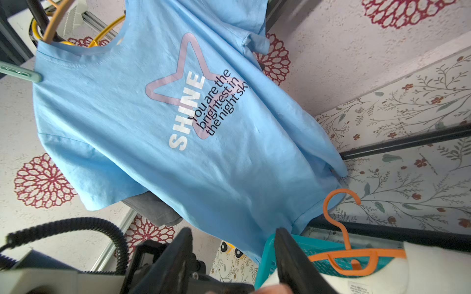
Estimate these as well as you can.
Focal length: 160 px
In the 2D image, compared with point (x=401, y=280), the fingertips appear higher.
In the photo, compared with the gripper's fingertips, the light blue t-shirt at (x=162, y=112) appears higher.
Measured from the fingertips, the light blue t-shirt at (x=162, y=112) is 0.267 m away.
